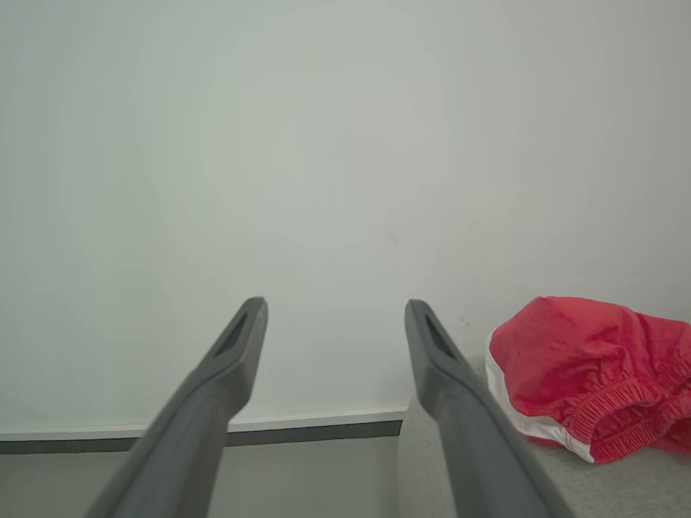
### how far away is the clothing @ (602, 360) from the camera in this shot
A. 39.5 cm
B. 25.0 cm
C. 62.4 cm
B

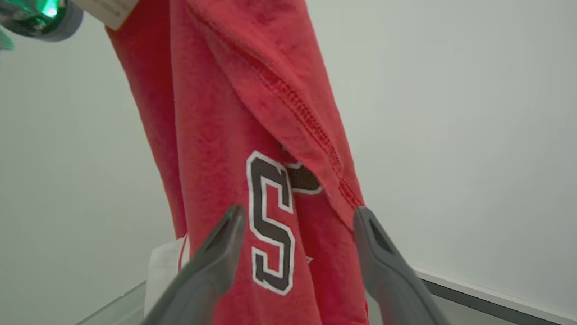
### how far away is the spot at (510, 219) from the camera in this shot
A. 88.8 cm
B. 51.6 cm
B

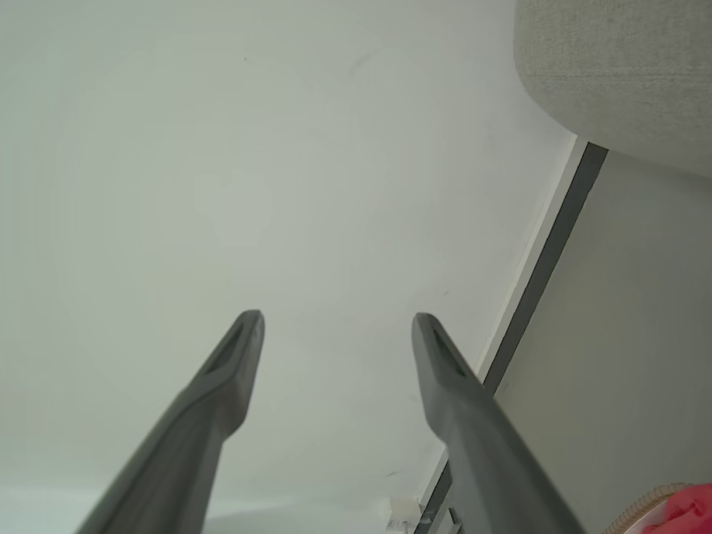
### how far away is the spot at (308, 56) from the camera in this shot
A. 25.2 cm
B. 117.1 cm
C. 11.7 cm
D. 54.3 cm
D

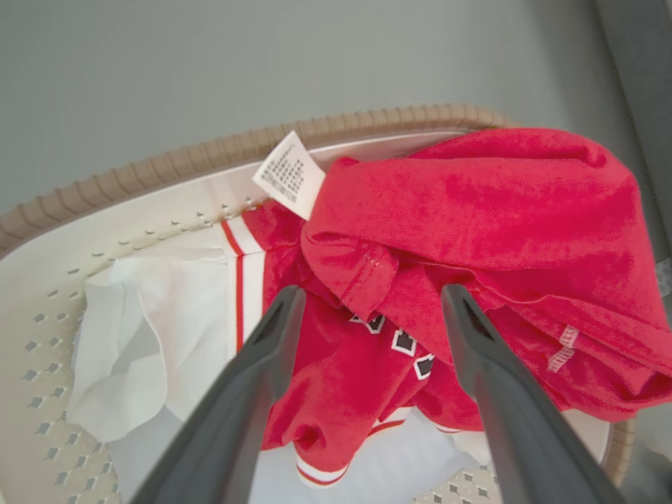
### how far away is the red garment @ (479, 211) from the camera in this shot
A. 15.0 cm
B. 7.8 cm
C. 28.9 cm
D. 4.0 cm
A

